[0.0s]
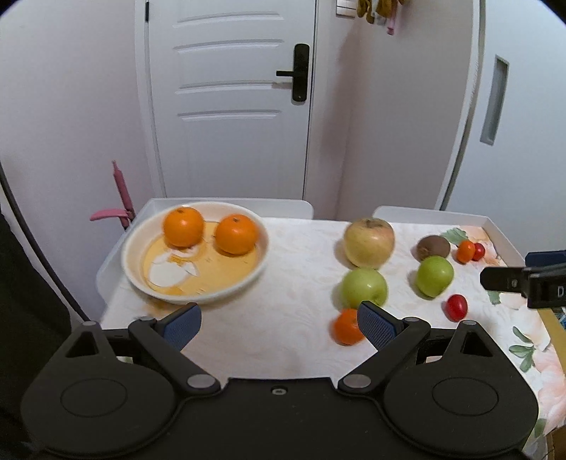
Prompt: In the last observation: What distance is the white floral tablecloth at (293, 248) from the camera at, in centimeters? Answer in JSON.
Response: {"result_cm": 38.5}

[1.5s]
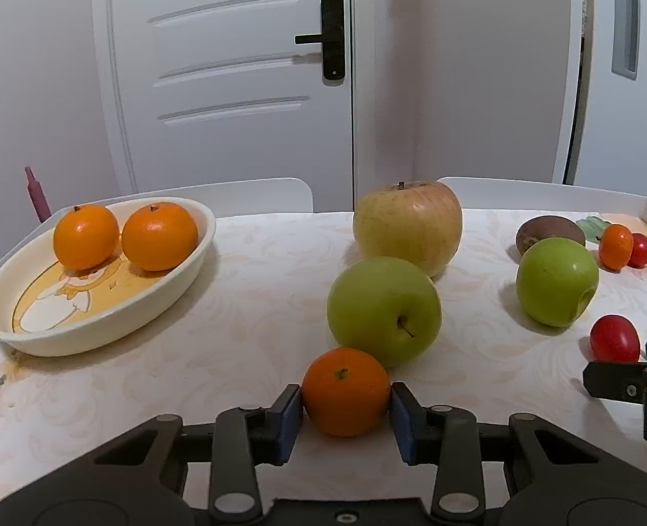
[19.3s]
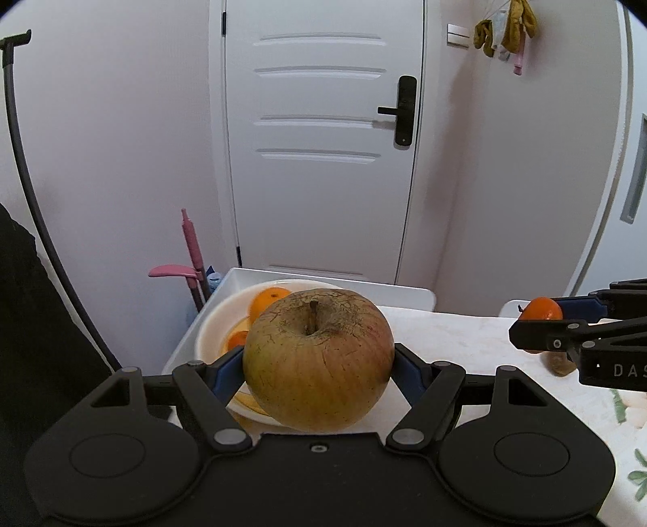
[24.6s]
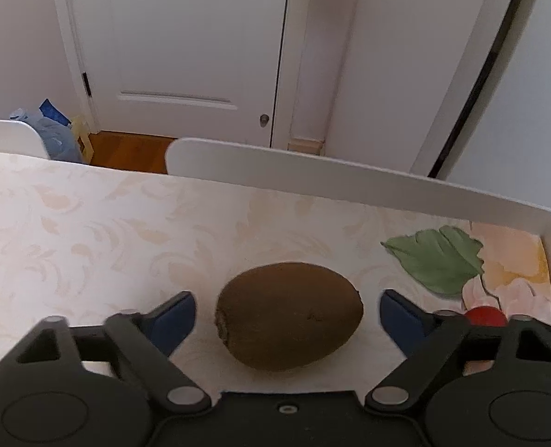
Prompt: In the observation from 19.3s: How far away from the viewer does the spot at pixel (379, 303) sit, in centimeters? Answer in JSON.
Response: {"result_cm": 39.2}

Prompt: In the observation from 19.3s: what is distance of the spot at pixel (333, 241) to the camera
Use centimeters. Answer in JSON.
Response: {"result_cm": 134.5}

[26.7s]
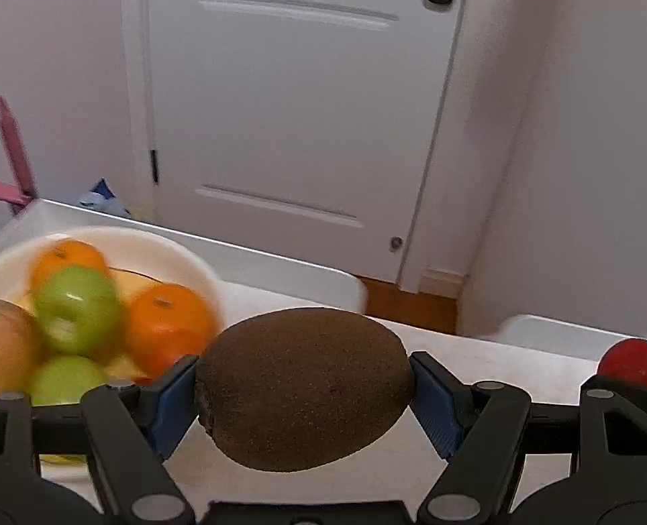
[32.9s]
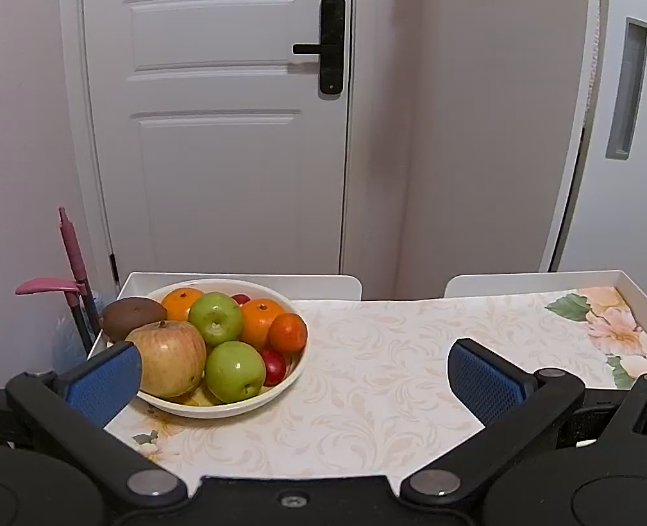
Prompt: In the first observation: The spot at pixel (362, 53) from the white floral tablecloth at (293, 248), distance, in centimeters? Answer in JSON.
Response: {"result_cm": 97.7}

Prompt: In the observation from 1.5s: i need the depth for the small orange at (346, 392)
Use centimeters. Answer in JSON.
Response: {"result_cm": 13.2}

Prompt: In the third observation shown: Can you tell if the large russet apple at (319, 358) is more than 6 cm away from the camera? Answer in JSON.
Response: {"result": true}

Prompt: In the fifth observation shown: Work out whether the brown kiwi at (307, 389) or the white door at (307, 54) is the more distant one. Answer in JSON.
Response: {"result": "white door"}

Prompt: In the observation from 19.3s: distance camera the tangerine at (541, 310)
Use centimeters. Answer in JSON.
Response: {"result_cm": 15.0}

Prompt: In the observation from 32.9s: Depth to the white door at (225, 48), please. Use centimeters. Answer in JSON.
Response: {"result_cm": 120.8}

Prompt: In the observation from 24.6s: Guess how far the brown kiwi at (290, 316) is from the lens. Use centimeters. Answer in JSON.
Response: {"result_cm": 13.8}

